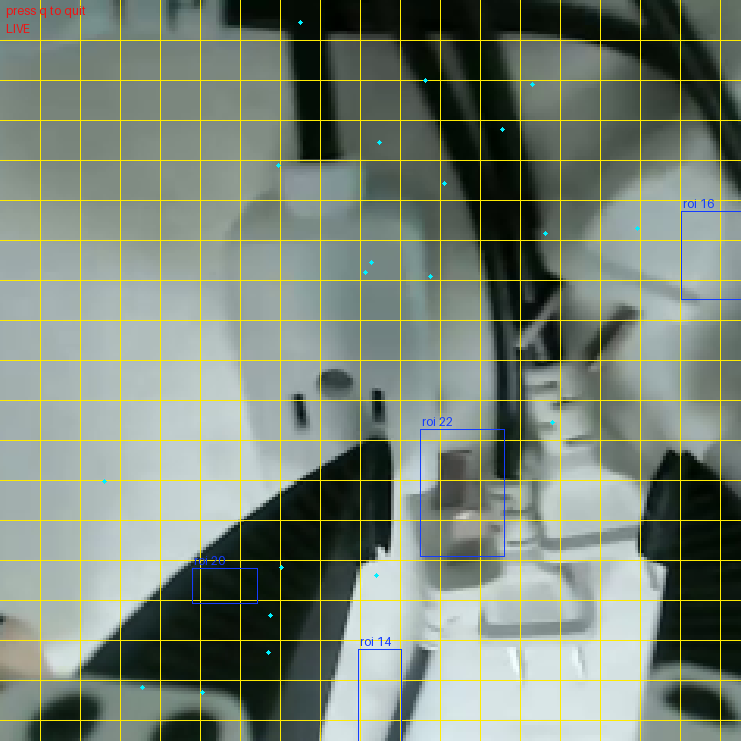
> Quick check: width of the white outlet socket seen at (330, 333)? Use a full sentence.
The true width of the white outlet socket seen at (330, 333) is 29 millimeters.
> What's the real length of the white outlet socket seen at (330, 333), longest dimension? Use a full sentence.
Judging from the image, the white outlet socket seen at (330, 333) is about 46 millimeters long.
